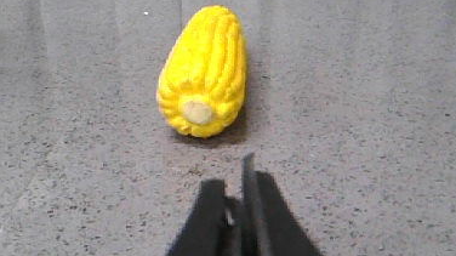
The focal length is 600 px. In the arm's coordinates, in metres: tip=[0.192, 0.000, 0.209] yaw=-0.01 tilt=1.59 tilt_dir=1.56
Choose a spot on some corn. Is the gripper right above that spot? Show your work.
Corn: pixel (200, 73)
Where the gripper would land: below the image
Gap right in the image ~ -0.023 m
Gap up in the image ~ 0.215 m
Image right, in the arm's axes = (cos(yaw), sin(yaw)) = (cos(-0.01), sin(-0.01)) = (1.000, -0.010)
Image up, in the arm's axes = (-sin(yaw), cos(yaw)) = (0.010, 1.000)
Move = gap right * image right + gap up * image up = -0.023 * (1.000, -0.010) + 0.215 * (0.010, 1.000) = (-0.021, 0.215) m
Goal = tip + move = (0.192, 0.000) + (-0.021, 0.215) = (0.171, 0.215) m
Distance to move = sqrt((-0.021)**2 + 0.215**2) = 0.216 m
Lined up (within 0.02 m)? 0.216 >= 0.02, so no
